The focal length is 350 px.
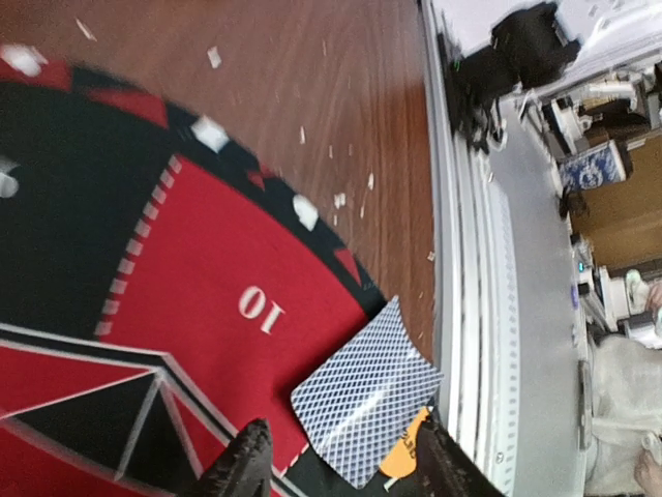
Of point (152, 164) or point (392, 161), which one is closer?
point (152, 164)

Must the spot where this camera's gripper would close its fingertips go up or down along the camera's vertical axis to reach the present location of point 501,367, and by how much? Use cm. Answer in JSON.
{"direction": "down", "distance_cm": 4.1}

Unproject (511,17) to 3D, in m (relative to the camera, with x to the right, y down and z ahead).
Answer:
(0.173, -0.246, 0.267)

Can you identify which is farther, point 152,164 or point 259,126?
point 259,126

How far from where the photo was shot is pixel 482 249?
11.69 inches

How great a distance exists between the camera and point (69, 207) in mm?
95

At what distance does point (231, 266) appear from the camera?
0.134m

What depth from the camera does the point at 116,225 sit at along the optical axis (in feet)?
0.347

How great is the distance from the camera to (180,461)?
0.100 meters

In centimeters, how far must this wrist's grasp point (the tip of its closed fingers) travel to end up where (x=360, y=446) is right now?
5.9

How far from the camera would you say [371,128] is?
0.743ft

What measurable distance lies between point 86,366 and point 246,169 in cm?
10.4

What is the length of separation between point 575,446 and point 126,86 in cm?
68.5

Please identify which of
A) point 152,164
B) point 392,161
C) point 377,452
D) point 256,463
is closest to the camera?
point 256,463

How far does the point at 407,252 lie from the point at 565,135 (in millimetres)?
1190

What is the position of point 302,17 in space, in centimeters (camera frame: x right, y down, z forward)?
(-2.8, -17.5, 20.9)

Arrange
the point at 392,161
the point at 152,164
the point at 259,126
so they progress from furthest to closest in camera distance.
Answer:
the point at 392,161 > the point at 259,126 > the point at 152,164

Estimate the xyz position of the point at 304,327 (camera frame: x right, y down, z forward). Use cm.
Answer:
(-1.6, 3.0, 15.1)

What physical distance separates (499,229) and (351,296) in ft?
0.746

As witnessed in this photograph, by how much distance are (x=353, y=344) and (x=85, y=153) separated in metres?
0.139

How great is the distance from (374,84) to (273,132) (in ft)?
0.403

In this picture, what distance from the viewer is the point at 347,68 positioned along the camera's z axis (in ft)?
0.745

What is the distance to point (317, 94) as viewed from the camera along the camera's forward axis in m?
0.198

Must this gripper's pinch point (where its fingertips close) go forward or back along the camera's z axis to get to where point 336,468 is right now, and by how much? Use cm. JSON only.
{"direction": "forward", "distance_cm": 4.0}

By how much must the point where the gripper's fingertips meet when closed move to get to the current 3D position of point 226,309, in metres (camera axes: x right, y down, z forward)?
(-0.045, -0.033, 0.035)

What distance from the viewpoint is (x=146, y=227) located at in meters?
0.114

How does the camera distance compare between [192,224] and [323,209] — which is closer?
[192,224]
